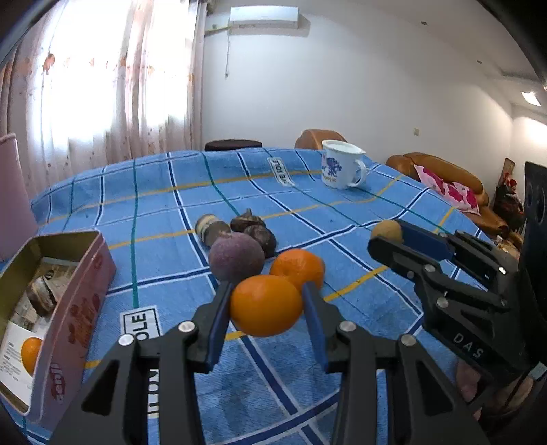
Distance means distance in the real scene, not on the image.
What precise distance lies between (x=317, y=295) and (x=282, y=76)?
263.8 cm

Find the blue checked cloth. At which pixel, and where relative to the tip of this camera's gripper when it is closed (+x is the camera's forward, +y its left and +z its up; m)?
(154, 192), offset (0.225, 0.218, 0.115)

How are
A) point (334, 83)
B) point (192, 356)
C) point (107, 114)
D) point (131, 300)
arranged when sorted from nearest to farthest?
point (192, 356) → point (131, 300) → point (107, 114) → point (334, 83)

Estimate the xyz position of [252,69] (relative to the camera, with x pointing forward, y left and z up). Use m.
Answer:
(1.913, 0.173, 1.956)

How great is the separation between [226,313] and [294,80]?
263.9cm

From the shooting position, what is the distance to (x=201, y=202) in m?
0.336

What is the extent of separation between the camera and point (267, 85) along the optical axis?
2.014m

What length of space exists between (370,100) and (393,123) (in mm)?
439

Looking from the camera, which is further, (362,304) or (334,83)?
(334,83)

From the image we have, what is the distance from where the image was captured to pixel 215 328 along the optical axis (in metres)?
0.079

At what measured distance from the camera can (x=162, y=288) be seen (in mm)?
175

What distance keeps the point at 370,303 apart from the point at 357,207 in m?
0.232

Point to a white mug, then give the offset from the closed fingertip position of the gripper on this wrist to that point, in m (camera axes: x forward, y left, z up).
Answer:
(338,169), offset (0.297, -0.157, 0.177)

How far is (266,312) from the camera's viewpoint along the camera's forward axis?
9.6 centimetres

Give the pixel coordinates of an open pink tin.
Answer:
(76, 308)

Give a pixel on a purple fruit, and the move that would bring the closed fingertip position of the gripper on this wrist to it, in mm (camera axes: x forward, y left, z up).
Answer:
(236, 257), offset (35, 25, 16)

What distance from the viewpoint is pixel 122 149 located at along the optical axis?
105.8cm

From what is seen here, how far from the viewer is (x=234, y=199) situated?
35.6cm

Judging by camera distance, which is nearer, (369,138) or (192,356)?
(192,356)

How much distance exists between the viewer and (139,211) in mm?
300

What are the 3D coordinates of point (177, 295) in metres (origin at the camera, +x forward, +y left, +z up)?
(0.172, 0.081, -0.055)
